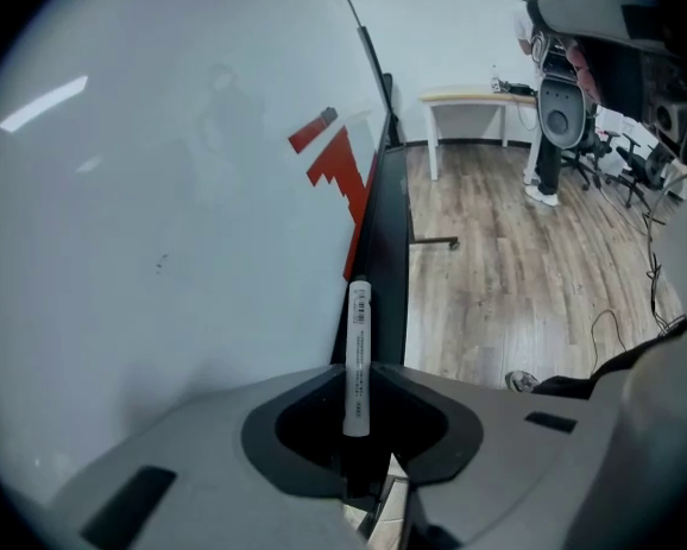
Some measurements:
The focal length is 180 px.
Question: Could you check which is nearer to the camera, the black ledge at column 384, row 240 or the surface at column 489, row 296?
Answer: black ledge at column 384, row 240

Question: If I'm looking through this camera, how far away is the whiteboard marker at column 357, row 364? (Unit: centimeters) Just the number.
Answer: 11

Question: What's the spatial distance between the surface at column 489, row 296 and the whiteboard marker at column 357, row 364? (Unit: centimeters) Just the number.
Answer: 106

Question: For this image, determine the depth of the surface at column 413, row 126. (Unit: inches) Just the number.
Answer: 69

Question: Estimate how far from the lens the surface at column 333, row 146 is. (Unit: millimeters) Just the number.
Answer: 133

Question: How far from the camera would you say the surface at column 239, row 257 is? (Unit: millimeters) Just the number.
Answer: 64

